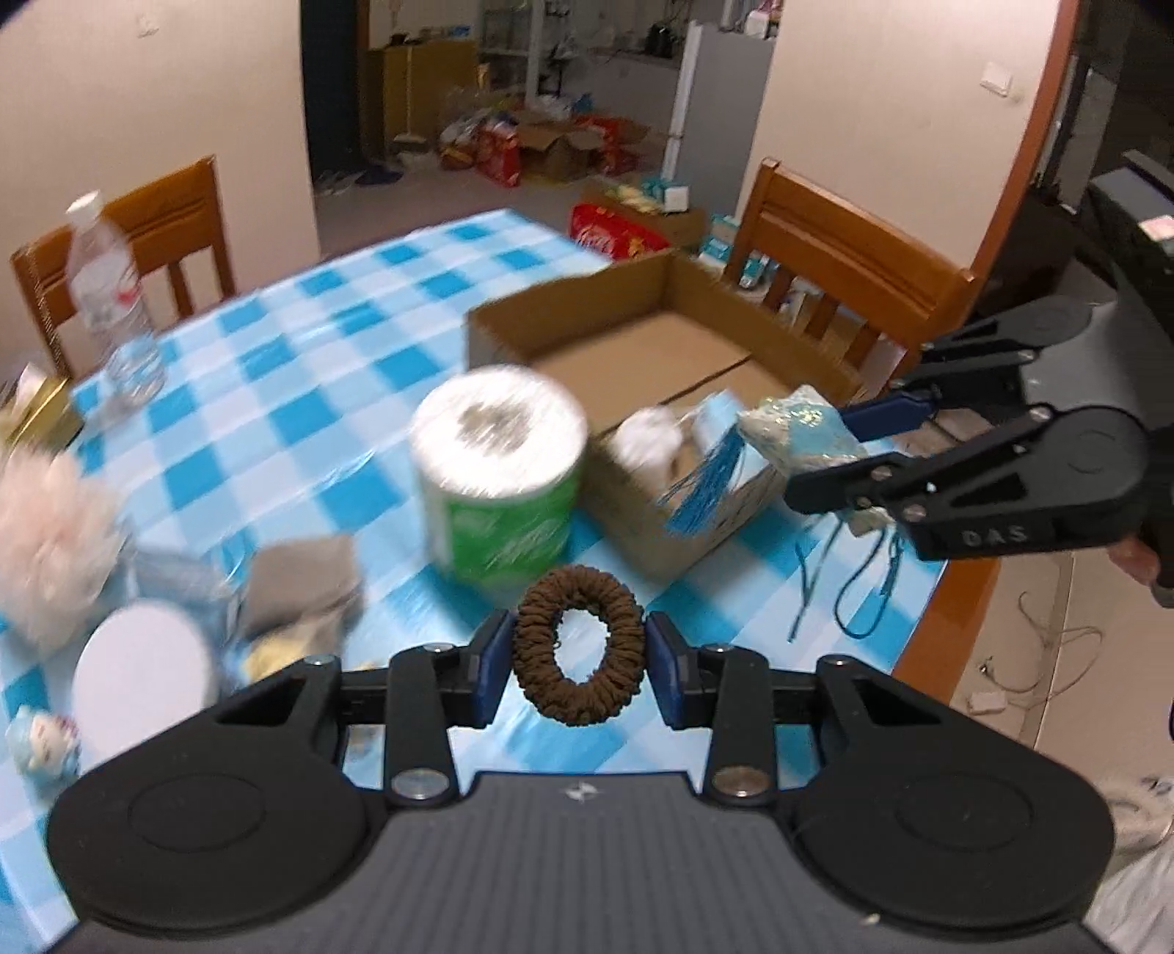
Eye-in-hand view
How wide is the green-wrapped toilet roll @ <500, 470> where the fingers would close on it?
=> The green-wrapped toilet roll @ <500, 470> is approximately 91 mm in width.
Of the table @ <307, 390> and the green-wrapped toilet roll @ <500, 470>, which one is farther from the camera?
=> Between the green-wrapped toilet roll @ <500, 470> and the table @ <307, 390>, the greater distance from the camera belongs to the table.
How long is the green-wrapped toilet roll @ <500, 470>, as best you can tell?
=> The longest measurement of the green-wrapped toilet roll @ <500, 470> is around 140 mm.
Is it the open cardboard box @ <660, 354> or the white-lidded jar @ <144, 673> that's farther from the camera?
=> Of the open cardboard box @ <660, 354> and the white-lidded jar @ <144, 673>, the one with the larger depth is the open cardboard box.
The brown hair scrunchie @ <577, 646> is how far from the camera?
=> The brown hair scrunchie @ <577, 646> appears at a camera distance of 327 mm.
